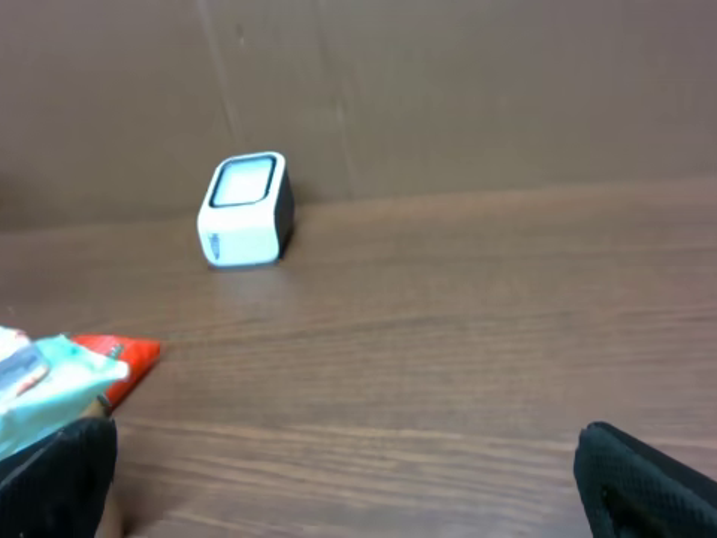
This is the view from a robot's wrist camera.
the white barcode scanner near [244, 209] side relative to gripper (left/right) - Left
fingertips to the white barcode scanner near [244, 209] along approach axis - 424mm
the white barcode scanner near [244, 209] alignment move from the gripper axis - Left 113mm / down 89mm
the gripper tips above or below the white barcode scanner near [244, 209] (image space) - Below
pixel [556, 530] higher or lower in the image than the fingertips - Lower
